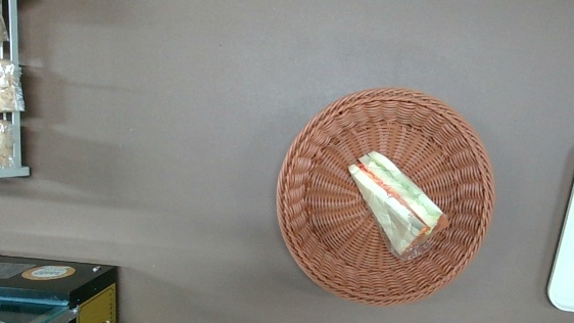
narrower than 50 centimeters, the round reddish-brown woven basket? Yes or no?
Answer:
Yes
